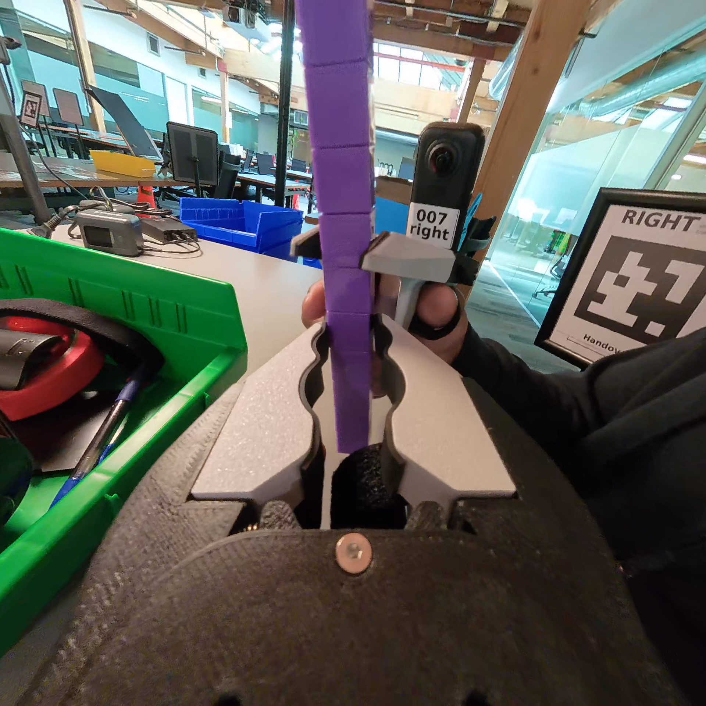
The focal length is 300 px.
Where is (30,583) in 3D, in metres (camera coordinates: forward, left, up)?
(0.111, 0.120, -0.086)

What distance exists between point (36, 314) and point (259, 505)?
0.860ft

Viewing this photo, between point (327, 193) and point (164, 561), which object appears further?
point (327, 193)

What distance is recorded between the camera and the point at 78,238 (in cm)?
52.4

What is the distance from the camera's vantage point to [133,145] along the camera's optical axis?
222.4cm

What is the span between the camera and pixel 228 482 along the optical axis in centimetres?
6.5

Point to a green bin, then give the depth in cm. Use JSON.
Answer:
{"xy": [114, 282], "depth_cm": 24.0}

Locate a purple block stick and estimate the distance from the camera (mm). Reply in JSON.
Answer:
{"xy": [345, 214], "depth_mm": 103}

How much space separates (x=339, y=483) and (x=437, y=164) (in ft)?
0.725

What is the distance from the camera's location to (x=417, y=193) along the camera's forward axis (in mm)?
226

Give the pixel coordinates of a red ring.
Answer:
[49, 370]

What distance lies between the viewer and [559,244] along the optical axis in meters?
3.683

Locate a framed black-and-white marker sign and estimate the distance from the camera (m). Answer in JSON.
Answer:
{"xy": [641, 275], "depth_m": 0.485}

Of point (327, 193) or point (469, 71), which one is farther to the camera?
point (469, 71)

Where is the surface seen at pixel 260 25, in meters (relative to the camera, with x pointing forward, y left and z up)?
(4.450, 1.384, 4.914)

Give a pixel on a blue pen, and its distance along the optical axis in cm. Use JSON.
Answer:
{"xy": [95, 443], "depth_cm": 19.1}

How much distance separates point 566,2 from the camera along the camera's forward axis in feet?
3.650

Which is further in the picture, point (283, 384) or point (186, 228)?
point (186, 228)

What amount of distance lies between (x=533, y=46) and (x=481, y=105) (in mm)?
4991

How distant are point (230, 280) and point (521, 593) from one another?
1.751 ft

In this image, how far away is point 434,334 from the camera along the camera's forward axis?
7.53 inches

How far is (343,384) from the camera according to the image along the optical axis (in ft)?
0.471
